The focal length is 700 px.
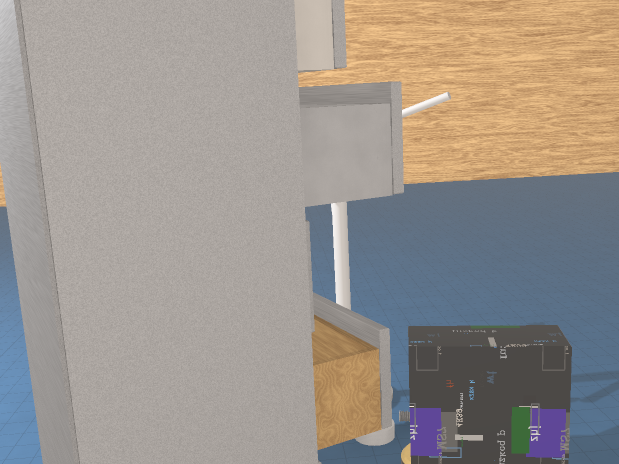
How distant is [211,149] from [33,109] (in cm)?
13.3

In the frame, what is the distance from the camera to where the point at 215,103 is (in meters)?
0.556

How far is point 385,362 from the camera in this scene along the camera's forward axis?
2.275 ft

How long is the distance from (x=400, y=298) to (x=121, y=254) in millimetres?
1112

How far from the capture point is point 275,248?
1.967 ft

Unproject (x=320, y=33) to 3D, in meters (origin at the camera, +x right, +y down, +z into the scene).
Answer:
(0.010, -0.172, 0.608)

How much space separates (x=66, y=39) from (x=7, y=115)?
0.575ft

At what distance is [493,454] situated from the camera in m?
0.689

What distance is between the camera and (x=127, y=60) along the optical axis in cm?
52.0

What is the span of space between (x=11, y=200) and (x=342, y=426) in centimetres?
40.8

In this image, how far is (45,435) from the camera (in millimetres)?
765

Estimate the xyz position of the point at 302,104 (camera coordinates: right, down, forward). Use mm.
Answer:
(-8, -147, 805)

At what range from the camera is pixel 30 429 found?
1.041m

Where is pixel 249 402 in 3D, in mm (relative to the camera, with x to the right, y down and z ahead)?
(-52, 149, 610)

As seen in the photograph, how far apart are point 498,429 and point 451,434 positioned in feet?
0.152

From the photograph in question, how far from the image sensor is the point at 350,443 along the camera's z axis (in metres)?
0.944

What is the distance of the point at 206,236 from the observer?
1.866 ft
